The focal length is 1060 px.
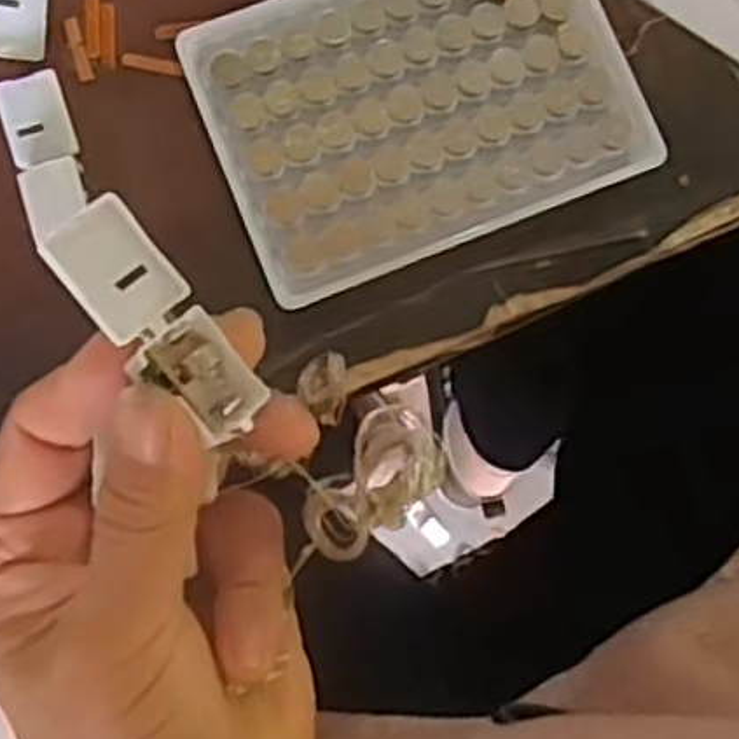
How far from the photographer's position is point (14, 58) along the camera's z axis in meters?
0.324

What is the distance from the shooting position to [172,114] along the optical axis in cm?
32.6

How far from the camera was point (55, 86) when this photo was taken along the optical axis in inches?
12.80

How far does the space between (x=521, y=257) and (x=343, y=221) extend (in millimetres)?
57

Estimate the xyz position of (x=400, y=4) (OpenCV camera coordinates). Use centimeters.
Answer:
(1.0, -11.6, 32.8)

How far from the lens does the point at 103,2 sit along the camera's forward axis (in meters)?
0.330

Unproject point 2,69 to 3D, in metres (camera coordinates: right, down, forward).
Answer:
(-0.113, -0.093, 0.324)

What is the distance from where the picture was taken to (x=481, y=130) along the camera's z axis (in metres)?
0.327

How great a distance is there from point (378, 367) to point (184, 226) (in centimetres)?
7.3

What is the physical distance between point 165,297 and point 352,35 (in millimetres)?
141

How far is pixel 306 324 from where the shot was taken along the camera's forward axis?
32.2 centimetres

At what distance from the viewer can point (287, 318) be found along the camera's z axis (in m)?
0.320

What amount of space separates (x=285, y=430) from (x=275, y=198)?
4.56 inches

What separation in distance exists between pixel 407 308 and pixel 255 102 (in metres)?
0.080

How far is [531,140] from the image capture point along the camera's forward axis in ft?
1.070

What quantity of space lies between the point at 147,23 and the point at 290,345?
113 mm

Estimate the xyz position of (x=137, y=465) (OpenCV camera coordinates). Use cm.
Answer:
(-4.7, 1.9, 22.2)

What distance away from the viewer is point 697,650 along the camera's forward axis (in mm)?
379
